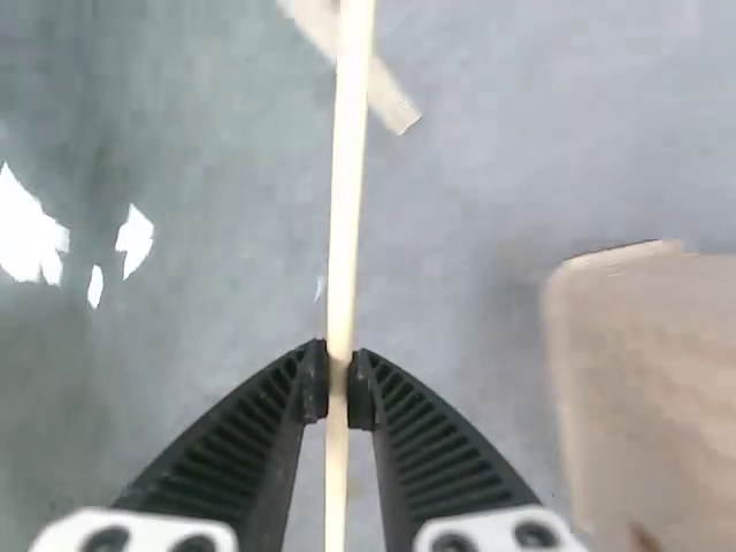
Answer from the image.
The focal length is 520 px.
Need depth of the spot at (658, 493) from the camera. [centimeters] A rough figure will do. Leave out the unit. 18
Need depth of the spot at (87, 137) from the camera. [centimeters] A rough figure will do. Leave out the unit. 22
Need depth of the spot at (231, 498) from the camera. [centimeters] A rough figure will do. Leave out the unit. 8
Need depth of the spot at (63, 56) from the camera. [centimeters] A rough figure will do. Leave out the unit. 22
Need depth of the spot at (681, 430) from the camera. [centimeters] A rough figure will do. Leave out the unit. 16
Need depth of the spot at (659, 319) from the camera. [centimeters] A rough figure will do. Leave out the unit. 17
